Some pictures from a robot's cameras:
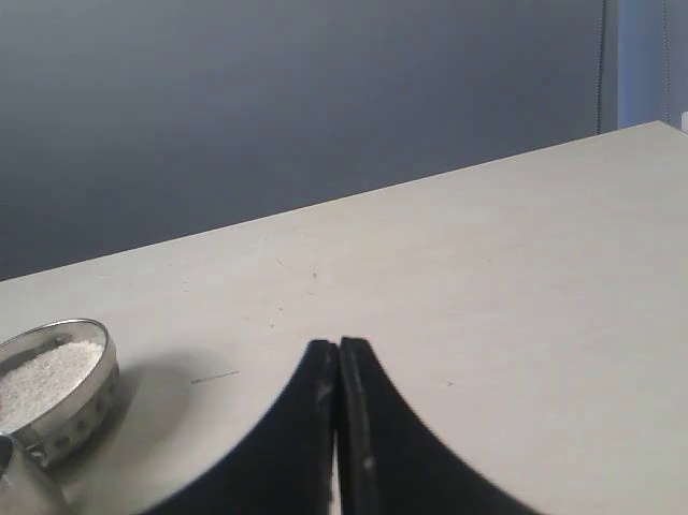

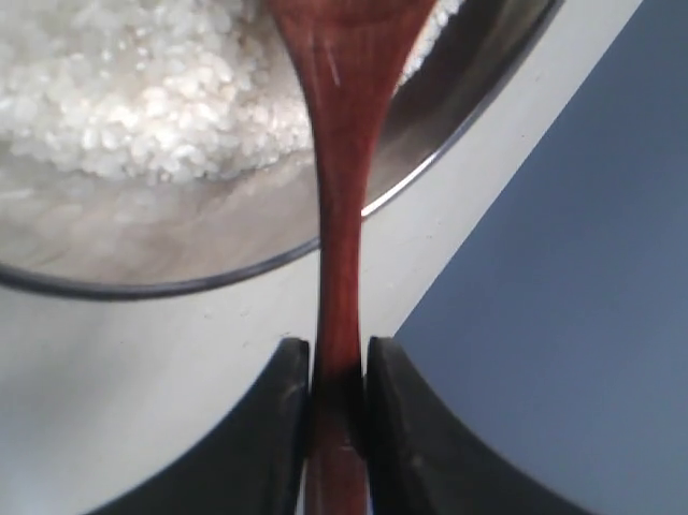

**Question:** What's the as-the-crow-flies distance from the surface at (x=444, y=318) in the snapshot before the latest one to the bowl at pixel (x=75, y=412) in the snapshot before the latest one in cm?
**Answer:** About 28 cm

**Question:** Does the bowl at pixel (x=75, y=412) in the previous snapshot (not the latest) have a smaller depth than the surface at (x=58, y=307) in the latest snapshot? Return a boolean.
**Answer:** False

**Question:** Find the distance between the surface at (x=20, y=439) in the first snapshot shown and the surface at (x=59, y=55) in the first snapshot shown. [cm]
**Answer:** About 67 cm

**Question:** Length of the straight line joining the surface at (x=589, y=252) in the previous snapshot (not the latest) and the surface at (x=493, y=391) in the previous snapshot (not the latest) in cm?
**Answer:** About 17 cm

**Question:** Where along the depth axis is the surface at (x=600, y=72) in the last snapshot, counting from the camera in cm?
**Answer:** About 35 cm

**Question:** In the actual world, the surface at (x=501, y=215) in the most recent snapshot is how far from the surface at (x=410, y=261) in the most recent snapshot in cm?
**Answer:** About 11 cm

